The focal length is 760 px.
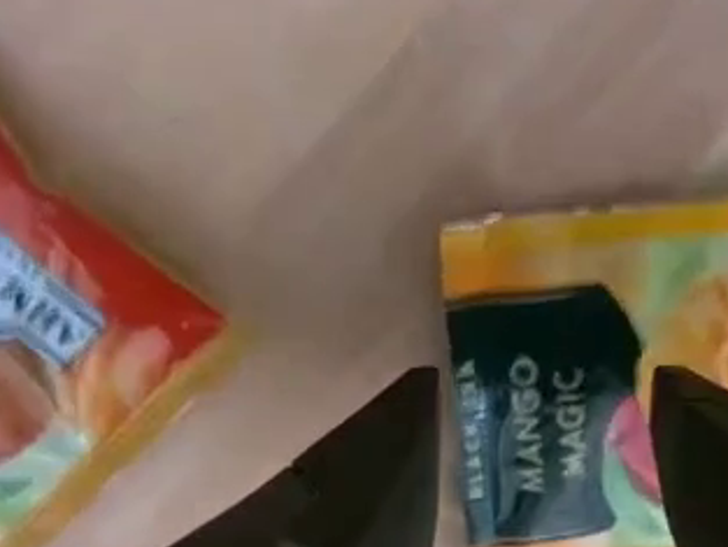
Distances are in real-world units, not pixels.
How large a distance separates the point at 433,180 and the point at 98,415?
60mm

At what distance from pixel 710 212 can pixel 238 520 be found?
0.077 meters

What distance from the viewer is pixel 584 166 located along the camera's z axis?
0.109m

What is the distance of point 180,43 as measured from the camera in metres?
0.108

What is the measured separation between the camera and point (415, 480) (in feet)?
0.270

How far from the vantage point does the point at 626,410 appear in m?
0.111

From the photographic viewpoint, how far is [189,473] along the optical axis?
0.125m

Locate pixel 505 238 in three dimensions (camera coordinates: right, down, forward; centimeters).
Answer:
(2.0, -0.5, 10.6)

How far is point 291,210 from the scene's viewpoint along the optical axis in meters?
0.113

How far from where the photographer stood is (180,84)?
0.360 ft

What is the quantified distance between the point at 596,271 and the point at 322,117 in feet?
0.147

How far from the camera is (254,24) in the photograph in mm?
107

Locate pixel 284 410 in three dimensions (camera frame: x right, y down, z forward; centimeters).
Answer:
(-1.2, 2.1, 12.1)

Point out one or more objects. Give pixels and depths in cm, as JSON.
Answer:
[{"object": "red-pink mango sachet", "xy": [624, 343], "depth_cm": 10.8}]
